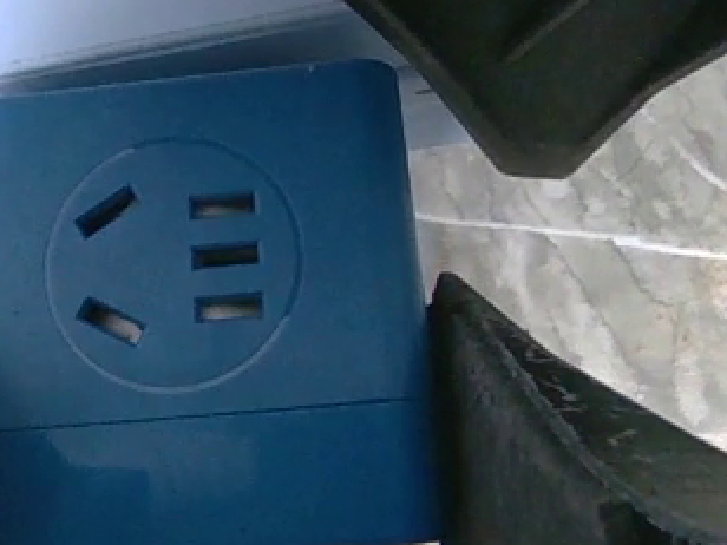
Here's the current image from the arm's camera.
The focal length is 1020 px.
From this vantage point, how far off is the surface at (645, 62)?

14.1 cm

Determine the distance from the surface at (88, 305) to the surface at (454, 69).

5.6 cm

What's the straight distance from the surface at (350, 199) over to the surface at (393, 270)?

1.0 cm

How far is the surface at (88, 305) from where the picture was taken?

12.1 cm

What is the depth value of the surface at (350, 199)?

12.3 cm

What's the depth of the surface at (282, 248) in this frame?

12.1 cm

